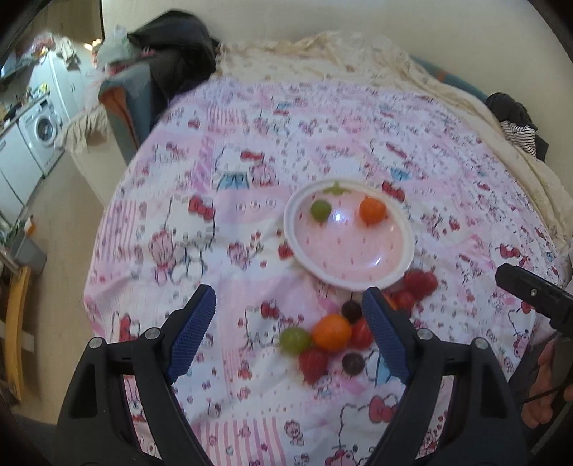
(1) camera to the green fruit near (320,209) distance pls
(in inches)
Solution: 12.6 in.
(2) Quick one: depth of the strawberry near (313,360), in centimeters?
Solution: 18.8 cm.
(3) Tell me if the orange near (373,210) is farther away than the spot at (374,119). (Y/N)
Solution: N.
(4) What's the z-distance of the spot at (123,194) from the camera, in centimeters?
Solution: 27.9 cm.
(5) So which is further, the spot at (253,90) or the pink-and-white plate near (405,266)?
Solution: The spot at (253,90).
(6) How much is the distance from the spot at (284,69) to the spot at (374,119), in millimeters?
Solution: 614 mm.
